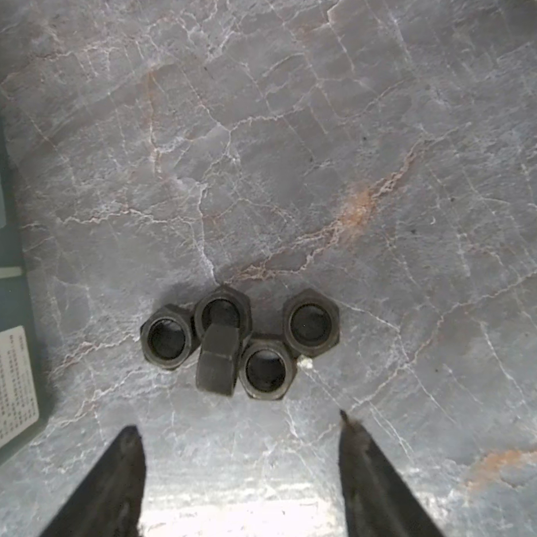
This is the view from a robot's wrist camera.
What gripper opening do I need for the black nut at [311, 314] in millimetres? A rough figure will do. Digits only.
20
Please report the distance between the lens and the black nut at [311, 314]. Use millimetres. A rough figure will do. Digits only.
144
